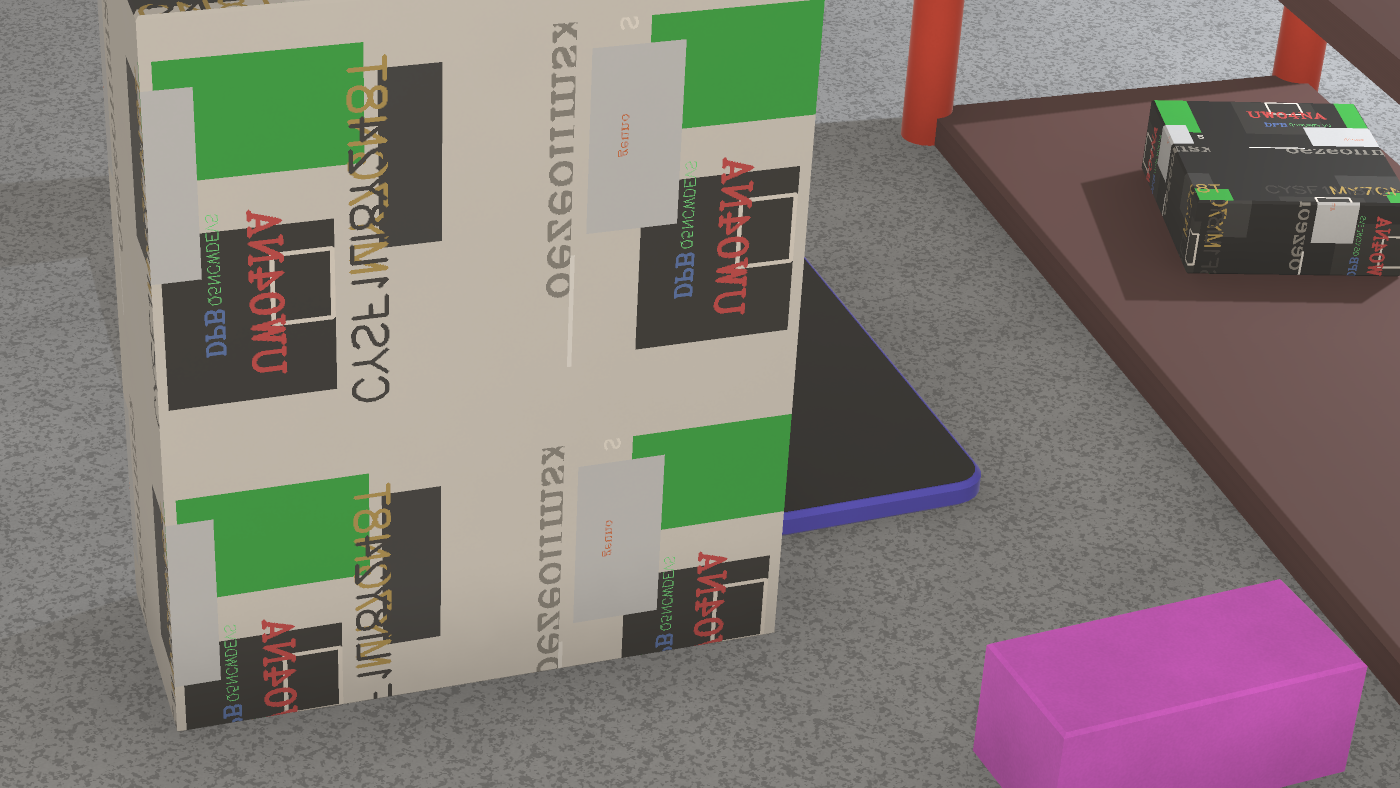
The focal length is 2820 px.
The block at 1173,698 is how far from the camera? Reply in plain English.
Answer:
The camera is 0.715 m from the block at 1173,698.
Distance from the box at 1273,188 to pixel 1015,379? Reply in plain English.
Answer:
approx 0.119 m
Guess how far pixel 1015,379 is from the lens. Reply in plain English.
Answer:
The depth is 0.918 m.
